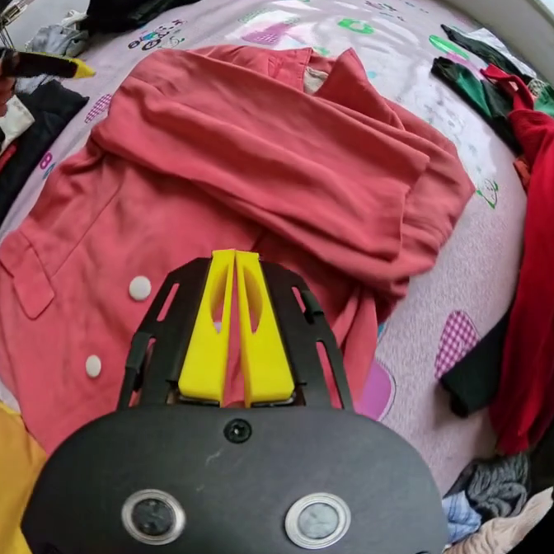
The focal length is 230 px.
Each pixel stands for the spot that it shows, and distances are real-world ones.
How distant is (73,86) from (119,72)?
188 mm

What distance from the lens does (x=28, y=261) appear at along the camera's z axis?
223 millimetres

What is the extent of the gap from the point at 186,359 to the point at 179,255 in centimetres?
19.0

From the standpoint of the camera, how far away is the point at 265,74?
265 millimetres

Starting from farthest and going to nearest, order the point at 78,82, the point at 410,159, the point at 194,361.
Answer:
the point at 78,82 → the point at 410,159 → the point at 194,361

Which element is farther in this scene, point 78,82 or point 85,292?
point 78,82

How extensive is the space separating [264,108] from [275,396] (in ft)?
1.060

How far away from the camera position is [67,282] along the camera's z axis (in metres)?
0.232

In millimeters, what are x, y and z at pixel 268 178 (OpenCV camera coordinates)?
(-7, -104, 234)

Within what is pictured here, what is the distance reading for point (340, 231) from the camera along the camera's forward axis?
215 mm

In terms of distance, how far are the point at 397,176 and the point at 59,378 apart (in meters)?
0.499

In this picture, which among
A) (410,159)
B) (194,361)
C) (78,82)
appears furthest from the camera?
(78,82)

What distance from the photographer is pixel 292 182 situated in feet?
0.753

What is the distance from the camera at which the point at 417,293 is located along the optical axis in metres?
0.254

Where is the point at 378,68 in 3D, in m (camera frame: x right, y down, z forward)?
(0.224, -0.386, 0.316)

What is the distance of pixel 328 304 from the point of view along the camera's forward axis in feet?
0.755

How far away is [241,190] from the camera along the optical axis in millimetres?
230

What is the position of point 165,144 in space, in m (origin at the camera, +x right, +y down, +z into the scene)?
(-0.143, -0.175, 0.248)

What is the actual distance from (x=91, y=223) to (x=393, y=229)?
0.374 meters

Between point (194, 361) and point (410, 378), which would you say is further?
point (410, 378)

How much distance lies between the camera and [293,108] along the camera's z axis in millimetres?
252

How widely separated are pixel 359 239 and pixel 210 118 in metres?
0.231

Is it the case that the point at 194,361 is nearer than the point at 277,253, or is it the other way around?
the point at 194,361
